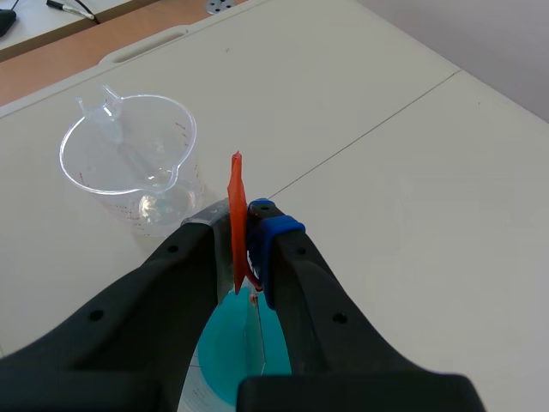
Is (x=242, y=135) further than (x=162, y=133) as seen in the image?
Yes

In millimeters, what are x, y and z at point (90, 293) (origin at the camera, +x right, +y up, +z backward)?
(-153, -73, -269)

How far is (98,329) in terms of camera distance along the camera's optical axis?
60 millimetres

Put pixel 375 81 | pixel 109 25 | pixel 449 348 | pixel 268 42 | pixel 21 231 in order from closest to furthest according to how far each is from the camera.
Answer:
pixel 449 348 → pixel 21 231 → pixel 375 81 → pixel 268 42 → pixel 109 25

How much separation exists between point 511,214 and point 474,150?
75mm

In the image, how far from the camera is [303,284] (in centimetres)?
7.6

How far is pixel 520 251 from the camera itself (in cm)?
29.1

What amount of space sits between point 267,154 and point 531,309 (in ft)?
0.868

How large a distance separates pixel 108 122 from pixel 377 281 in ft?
0.828

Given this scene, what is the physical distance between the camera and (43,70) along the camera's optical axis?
2.308ft

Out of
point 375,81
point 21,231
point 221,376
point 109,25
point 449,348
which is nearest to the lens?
point 221,376

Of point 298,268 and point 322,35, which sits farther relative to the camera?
point 322,35

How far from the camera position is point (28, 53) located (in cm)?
72.9

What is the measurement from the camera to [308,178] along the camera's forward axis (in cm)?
32.6

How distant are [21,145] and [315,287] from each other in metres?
0.389

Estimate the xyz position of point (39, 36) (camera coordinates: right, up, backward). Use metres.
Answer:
(-0.540, 0.378, -0.747)

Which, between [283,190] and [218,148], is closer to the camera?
[283,190]

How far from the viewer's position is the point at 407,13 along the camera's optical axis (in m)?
0.560

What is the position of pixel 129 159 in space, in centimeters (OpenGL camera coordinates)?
(-13.1, 3.9, -29.0)

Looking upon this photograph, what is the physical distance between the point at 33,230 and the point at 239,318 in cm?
20.7

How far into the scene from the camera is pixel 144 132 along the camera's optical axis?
0.917 feet

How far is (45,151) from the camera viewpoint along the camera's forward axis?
1.109ft

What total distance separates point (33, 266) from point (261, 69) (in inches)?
12.09
